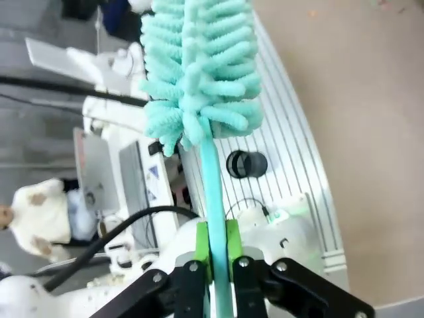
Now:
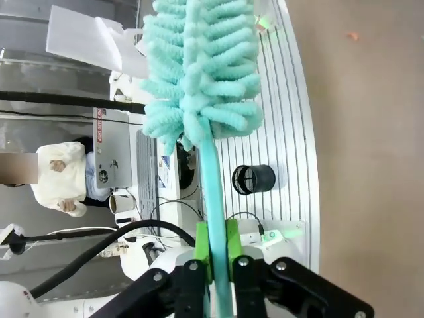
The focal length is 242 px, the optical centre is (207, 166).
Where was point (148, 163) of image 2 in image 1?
[135, 179]
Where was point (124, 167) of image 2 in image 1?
[109, 189]
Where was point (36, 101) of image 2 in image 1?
[32, 84]
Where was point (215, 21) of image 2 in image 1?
moved
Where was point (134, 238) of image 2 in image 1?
[130, 263]
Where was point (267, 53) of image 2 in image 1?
hidden
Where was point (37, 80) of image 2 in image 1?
[8, 126]
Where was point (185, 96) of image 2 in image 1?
moved
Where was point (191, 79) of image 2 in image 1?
moved
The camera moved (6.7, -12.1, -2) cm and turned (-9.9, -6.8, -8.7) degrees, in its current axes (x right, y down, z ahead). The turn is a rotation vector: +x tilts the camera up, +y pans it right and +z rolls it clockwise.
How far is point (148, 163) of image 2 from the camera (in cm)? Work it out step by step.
Match in image 1: (135, 179)
Lens distortion: small
Corrected for the turn = (135, 179) rotated by (9.9, 6.8, 8.7) degrees = (167, 129)
Disparity in y = 129 - 163 = -34 px
Pixels from centre = 129 - 166 = -37 px
Depth = (focal length · move down - pixels from centre · move ahead) / disparity = (242 · (-12.1) - (-37) · (-2)) / (-34) = (-2928.2 - 74) / (-34) = -3002.2 / (-34) = 88.3 cm
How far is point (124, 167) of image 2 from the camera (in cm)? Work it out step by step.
Match in image 1: (109, 189)
Lens distortion: too large to triangulate
Depth ≈ 92.2 cm
